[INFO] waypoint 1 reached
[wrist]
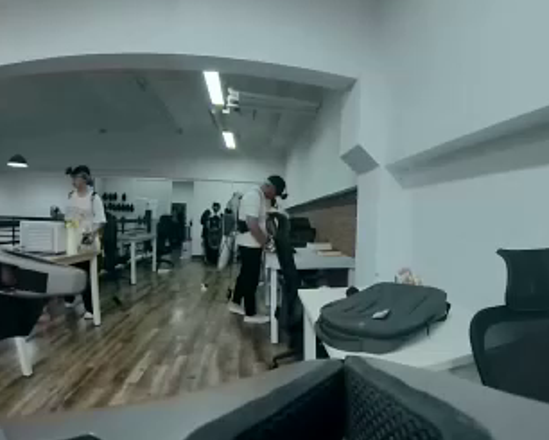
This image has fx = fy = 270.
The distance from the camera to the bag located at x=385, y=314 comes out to 0.75 meters.
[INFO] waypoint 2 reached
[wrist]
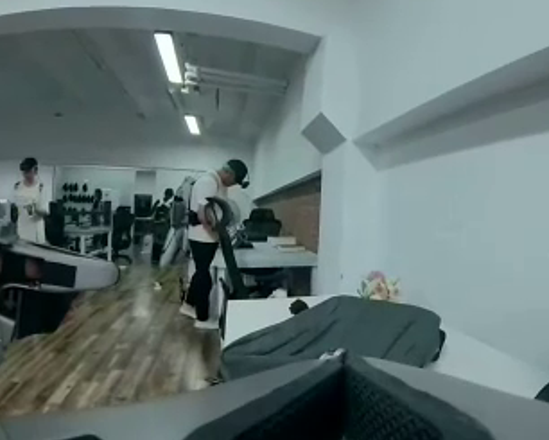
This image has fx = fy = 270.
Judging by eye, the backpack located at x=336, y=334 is 0.54 meters from the camera.
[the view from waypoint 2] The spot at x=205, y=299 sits 2.49 meters from the camera.
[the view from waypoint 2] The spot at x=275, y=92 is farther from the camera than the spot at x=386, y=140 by 2.28 meters.
